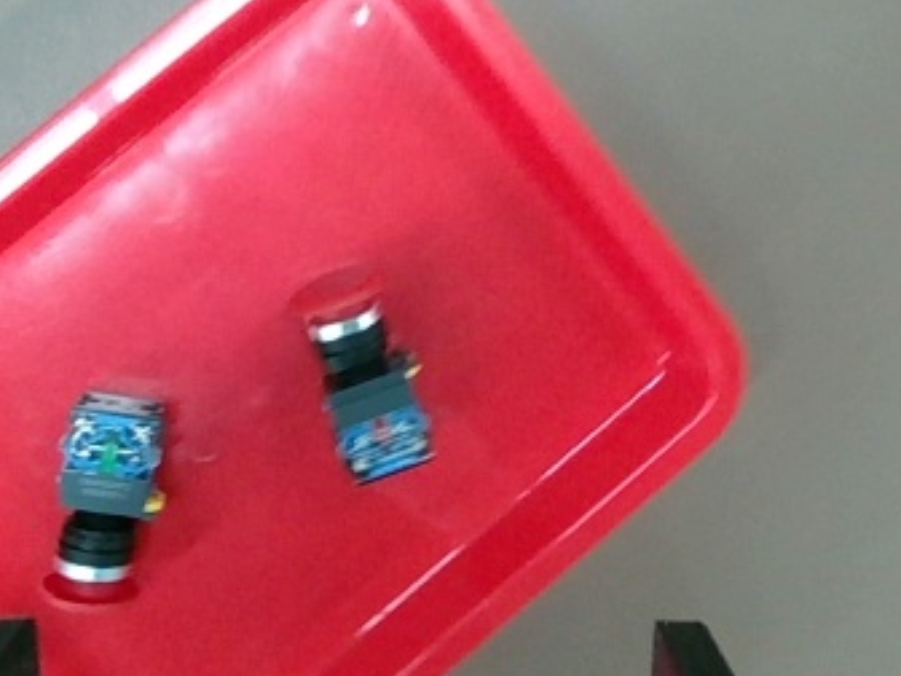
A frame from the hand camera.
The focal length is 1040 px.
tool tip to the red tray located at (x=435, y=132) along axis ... 10.6 in
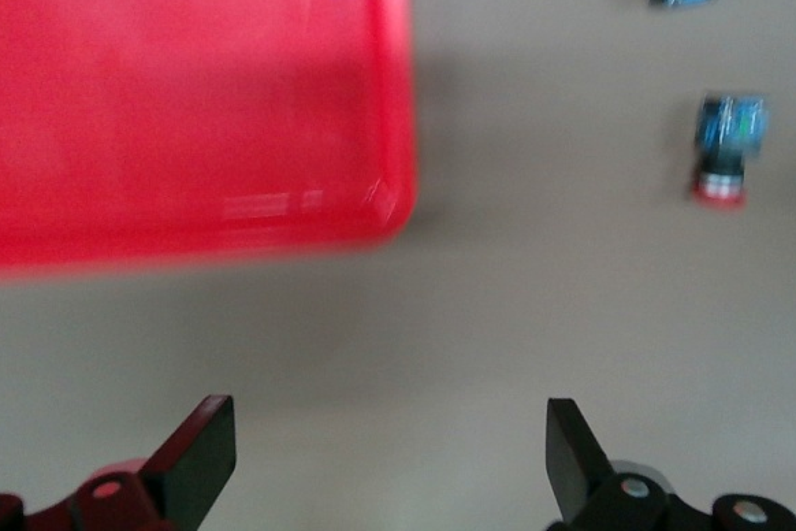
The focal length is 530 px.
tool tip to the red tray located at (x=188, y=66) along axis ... 6.9 in
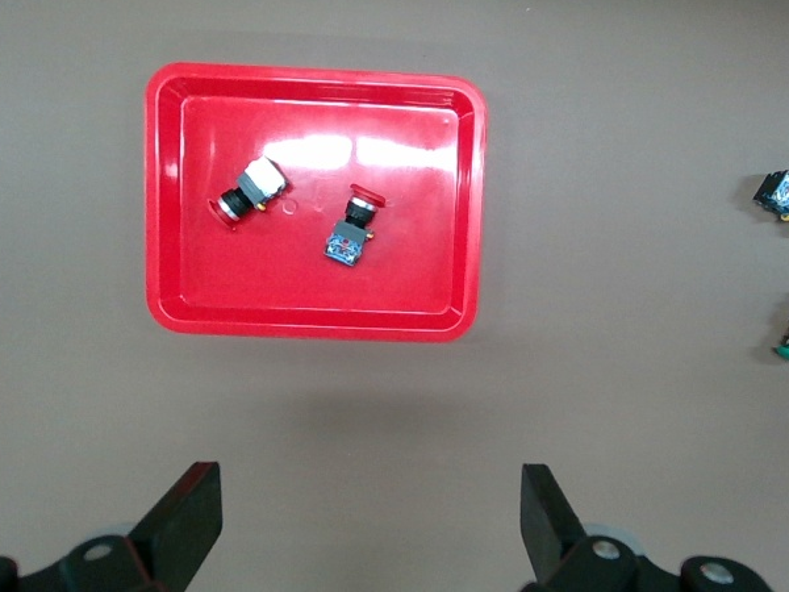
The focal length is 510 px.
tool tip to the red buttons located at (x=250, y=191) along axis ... 13.6 in
